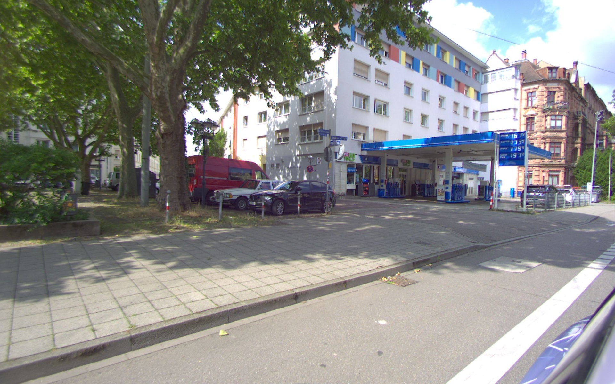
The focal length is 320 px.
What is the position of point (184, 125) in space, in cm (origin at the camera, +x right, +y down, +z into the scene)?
(-420, -213, 1118)

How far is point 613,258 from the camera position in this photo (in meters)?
7.06

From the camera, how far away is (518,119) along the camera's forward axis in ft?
146

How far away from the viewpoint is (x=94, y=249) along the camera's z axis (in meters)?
5.87

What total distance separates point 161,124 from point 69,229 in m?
4.34

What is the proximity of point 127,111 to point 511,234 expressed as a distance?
18.5 metres

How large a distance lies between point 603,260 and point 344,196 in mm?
20585

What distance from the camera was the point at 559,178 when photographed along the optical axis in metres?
42.3

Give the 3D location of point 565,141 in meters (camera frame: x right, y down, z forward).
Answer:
(34.43, -5.86, 41.70)

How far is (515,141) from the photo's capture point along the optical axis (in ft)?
57.6

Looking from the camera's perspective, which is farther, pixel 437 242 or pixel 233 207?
pixel 233 207

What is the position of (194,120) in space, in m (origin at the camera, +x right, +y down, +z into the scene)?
(-4.64, -2.80, 13.59)

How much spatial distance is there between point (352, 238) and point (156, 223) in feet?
17.4

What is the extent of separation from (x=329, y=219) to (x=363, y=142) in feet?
62.1

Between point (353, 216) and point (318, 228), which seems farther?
point (353, 216)

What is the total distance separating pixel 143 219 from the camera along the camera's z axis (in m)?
9.27

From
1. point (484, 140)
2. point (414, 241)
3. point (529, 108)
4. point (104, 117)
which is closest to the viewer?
point (414, 241)

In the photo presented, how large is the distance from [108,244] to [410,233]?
7653 mm

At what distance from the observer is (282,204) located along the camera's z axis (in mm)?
12610

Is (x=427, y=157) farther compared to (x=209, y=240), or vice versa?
(x=427, y=157)

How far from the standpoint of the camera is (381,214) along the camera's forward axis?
46.7ft

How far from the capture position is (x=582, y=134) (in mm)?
46017

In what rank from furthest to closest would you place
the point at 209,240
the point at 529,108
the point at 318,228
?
the point at 529,108, the point at 318,228, the point at 209,240
